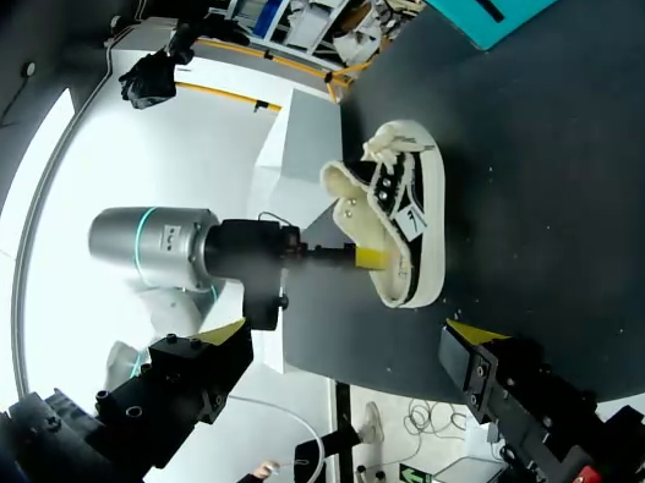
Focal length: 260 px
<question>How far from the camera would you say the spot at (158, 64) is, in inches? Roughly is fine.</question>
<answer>40 in</answer>
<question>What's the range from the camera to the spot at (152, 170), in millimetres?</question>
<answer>1473 mm</answer>
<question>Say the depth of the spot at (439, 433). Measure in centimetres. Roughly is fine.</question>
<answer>90 cm</answer>
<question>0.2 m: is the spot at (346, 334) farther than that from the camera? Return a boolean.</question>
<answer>true</answer>
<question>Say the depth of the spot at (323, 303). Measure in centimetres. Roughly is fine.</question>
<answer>54 cm</answer>
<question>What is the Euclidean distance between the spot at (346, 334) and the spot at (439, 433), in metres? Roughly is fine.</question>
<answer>1.03 m</answer>
